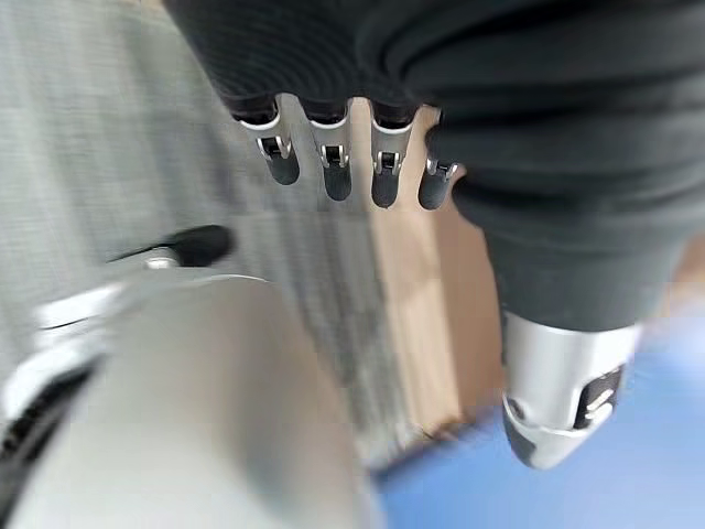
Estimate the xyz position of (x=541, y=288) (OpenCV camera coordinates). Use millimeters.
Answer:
(32, 1, 62)

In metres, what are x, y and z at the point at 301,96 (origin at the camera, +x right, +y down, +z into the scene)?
(-0.014, -0.044, 0.082)

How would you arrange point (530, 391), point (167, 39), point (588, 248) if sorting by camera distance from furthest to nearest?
1. point (167, 39)
2. point (530, 391)
3. point (588, 248)

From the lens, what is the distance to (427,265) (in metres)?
0.773

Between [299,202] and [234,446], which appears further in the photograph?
[299,202]

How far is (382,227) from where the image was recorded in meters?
0.726

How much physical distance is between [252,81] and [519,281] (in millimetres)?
73

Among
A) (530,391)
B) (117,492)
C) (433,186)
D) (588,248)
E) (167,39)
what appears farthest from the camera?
(167,39)

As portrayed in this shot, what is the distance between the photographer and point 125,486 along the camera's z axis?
0.373ft

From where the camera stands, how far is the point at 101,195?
20.38 inches

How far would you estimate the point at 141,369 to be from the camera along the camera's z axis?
0.160 m

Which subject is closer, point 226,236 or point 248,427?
point 248,427

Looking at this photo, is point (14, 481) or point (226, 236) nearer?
point (14, 481)

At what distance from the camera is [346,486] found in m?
0.149

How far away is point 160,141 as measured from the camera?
54.7 cm

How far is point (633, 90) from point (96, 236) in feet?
2.110

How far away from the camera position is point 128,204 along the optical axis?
534 mm

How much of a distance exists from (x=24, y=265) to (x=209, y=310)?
0.487 metres

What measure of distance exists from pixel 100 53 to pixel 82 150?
0.474ft

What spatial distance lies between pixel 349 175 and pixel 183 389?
12.9 cm

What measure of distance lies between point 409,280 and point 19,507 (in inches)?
27.08

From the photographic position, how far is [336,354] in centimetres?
74.1

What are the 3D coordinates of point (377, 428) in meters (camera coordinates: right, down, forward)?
(0.040, 0.342, 0.815)
